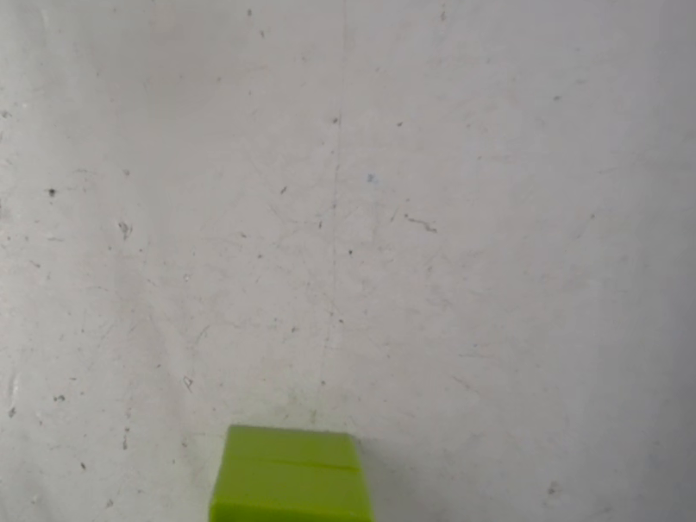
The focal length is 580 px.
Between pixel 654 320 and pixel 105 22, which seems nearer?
pixel 105 22

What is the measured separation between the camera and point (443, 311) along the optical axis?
14.6cm

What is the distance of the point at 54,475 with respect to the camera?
138 mm

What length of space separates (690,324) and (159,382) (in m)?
0.128

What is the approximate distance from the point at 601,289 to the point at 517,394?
3.0 centimetres

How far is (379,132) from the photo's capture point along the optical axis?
0.141m

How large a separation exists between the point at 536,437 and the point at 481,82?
0.081 m

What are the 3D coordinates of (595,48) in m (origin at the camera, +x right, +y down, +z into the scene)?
(0.052, -0.043, 0.145)

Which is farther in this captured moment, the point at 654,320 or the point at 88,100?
the point at 654,320

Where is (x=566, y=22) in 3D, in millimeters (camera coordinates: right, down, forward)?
(46, -48, 144)

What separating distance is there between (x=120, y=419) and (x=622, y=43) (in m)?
0.143

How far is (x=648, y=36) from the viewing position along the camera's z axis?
0.480 feet

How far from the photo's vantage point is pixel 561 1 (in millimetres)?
143

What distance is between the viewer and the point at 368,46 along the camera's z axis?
5.46 inches

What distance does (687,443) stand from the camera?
0.515ft

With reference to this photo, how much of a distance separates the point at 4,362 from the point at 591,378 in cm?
14.6

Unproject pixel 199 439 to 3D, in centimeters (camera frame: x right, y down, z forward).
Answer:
(-3.9, 4.3, 14.2)

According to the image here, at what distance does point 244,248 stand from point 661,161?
0.096 m

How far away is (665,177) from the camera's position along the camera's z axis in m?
0.150

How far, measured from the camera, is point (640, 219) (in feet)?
0.493
